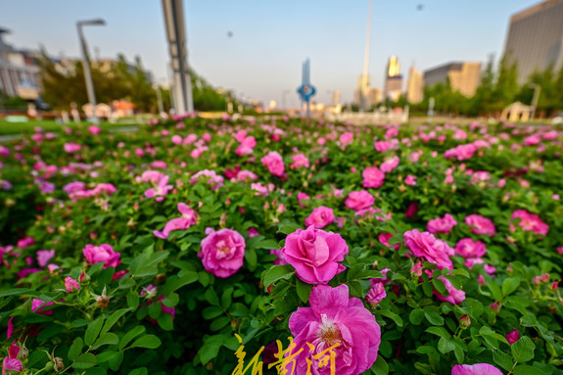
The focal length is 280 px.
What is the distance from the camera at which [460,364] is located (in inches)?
25.4

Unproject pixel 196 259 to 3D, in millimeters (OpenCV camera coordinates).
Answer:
(-355, 308, 1190)

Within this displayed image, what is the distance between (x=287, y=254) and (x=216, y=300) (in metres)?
0.57

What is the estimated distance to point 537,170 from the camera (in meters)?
2.60

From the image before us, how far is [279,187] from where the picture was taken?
7.22ft

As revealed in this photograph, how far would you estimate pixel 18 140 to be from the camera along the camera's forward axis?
15.5 feet

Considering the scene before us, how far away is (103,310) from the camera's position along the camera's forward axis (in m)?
0.89

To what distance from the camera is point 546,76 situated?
3054cm

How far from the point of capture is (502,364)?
63cm

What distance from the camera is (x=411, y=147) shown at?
3.08 meters

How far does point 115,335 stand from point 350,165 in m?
2.08

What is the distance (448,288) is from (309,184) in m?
1.40

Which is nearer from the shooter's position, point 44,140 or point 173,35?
point 44,140

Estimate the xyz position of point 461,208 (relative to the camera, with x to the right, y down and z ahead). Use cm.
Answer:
(134, 15, 198)

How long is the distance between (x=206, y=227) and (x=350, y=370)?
0.81 m

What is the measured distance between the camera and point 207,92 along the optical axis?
1556 inches

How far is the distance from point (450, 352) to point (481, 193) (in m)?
1.62

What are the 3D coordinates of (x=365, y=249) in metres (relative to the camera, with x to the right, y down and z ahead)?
(0.30, 0.22, 0.96)

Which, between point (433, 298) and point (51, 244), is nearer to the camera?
point (433, 298)

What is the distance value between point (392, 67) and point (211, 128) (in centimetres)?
367

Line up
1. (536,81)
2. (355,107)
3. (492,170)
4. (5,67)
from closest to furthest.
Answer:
(492,170), (536,81), (355,107), (5,67)

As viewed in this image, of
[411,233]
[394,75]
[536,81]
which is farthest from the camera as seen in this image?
[536,81]
